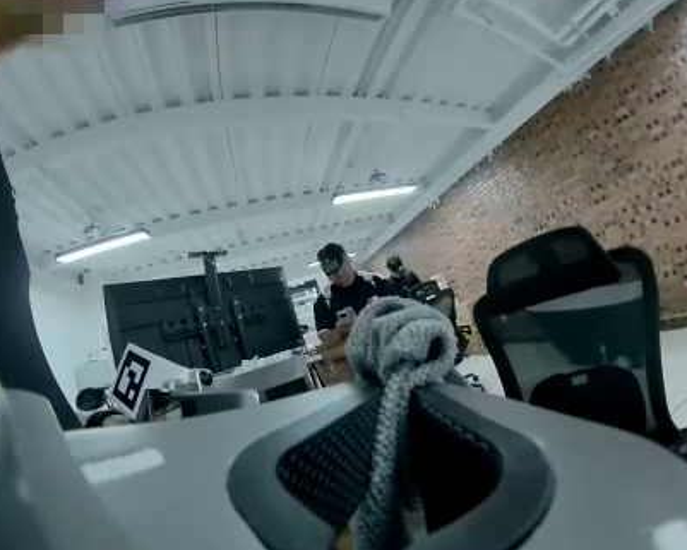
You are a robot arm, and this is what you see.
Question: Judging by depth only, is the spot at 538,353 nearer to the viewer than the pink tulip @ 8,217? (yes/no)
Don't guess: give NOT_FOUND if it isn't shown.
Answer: NOT_FOUND

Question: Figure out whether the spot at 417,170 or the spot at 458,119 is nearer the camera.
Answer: the spot at 458,119

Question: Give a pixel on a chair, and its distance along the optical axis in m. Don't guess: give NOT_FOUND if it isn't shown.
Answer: 586,328, 0.47 metres

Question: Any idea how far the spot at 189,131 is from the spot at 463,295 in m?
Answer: 3.95 metres

